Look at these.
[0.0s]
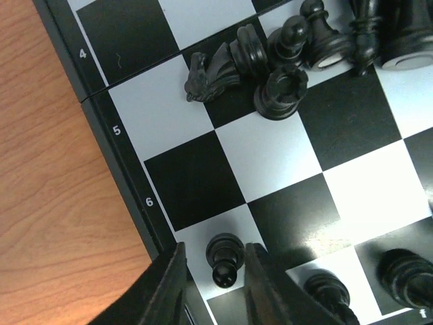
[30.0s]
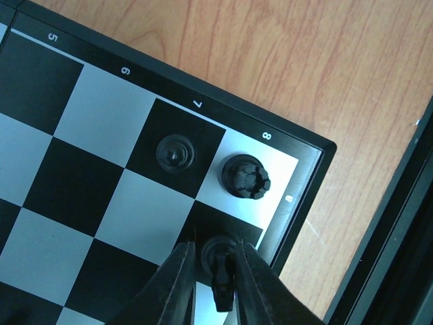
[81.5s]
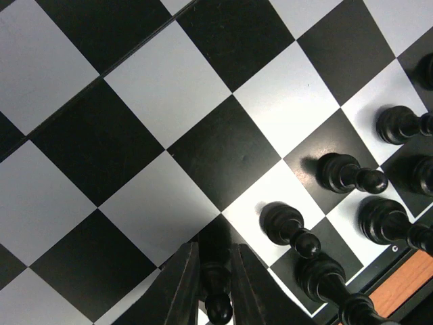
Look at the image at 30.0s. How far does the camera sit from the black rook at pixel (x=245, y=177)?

Its depth is about 87 mm.

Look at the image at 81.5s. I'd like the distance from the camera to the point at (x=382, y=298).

Close to 140 mm.

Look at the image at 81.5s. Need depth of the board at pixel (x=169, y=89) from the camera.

Somewhere near 92 mm.

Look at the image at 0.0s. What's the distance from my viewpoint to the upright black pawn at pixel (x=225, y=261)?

It's about 93 mm away.

